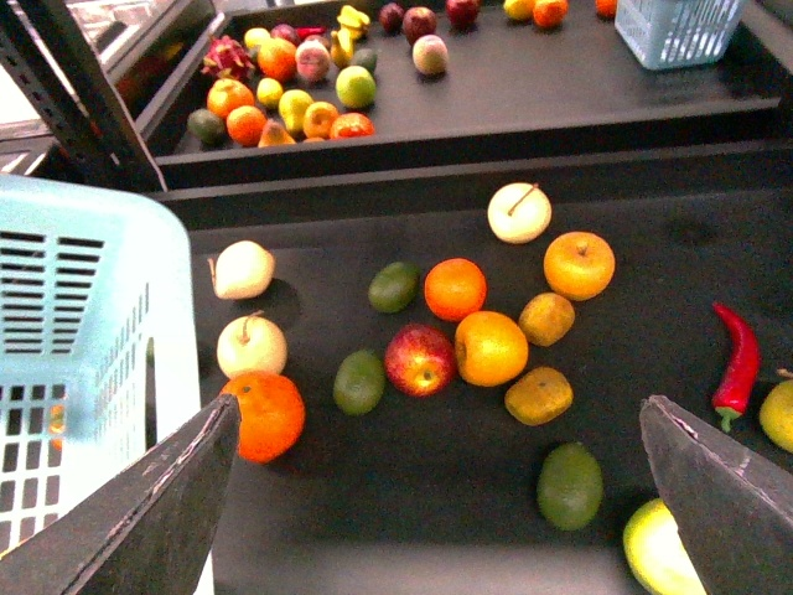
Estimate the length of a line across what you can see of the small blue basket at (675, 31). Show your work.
Physical size ≈ 24.6 cm
Edges: (620, 35), (732, 35)
Size in pixels = 732 − 620 = 112 px
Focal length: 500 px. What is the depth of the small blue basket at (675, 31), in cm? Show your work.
Depth = focal length × physical size / size in pixels = 500 × 24.6 / 112 = 109.8 cm
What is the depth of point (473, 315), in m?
0.592
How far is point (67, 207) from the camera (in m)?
0.297
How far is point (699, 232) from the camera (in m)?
0.733
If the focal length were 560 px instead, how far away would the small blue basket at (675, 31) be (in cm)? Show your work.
Depth = focal length × physical size / size in pixels = 560 × 24.6 / 112 = 123.0 cm
